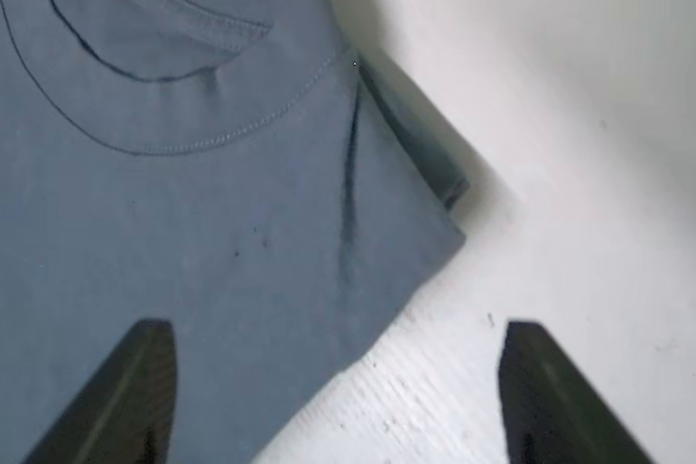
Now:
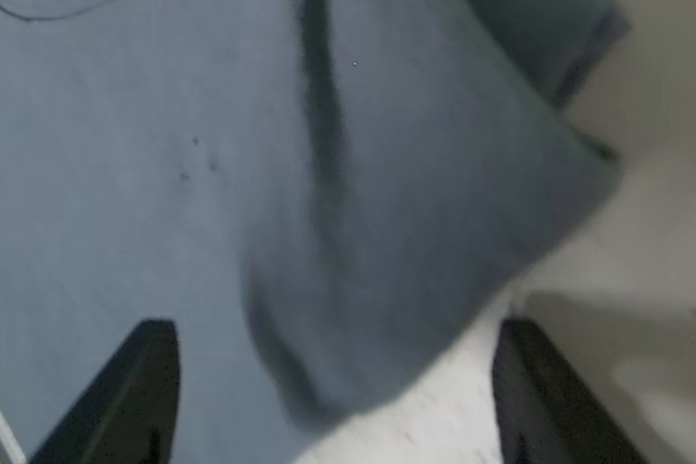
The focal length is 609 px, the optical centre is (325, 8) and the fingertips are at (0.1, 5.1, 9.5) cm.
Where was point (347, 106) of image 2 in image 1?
[358, 206]
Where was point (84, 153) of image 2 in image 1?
[150, 237]
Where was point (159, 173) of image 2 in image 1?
[219, 250]
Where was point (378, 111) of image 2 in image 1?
[374, 208]
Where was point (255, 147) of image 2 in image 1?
[291, 231]
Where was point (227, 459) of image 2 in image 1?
[239, 435]
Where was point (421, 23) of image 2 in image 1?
[397, 172]
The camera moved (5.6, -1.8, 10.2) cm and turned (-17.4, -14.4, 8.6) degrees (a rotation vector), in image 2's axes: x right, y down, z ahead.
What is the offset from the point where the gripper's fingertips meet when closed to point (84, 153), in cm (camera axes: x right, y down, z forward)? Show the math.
Match in image 1: (150, 237)
Lens distortion: small
With the camera's turn undone = (150, 237) rotated by (17.4, 14.4, -8.6) degrees = (333, 48)
Disparity in x = 333 − 84 = 249 px
Pixels from centre = 333 − 325 = 8 px
Depth = (focal length × move right − pixels from centre × move ahead) / disparity = (609 × 5.6 − 8 × 10.2) / 249 = (3410.4 − 81.6) / 249 = 3328.8 / 249 = 13.4 cm
Right of the camera ≈ -5.3 cm
Down from the camera ≈ 3.0 cm
Offset = (right, down, depth) − fingertips = (-5.3, 3.0, 13.4) − (0.1, 5.1, 9.5) = (-5.4, -2.1, 3.9) cm
If I closed now, would that point be between the fingertips? no
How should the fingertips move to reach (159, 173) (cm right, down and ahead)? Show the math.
Match in image 1: (219, 250)
Lens distortion: small
With the camera's turn undone = (219, 250) rotated by (17.4, 14.4, -8.6) degrees = (397, 53)
Disparity in x = 397 − 159 = 238 px
Pixels from centre = 397 − 325 = 72 px
Depth = (focal length × move right − pixels from centre × move ahead) / disparity = (609 × 5.6 − 72 × 10.2) / 238 = (3410.4 − 734.4) / 238 = 2676 / 238 = 11.2 cm
Right of the camera ≈ -3.1 cm
Down from the camera ≈ 2.9 cm
Offset = (right, down, depth) − fingertips = (-3.1, 2.9, 11.2) − (0.1, 5.1, 9.5) = (-3.2, -2.2, 1.7) cm
If I closed now, would that point be between the fingertips? no
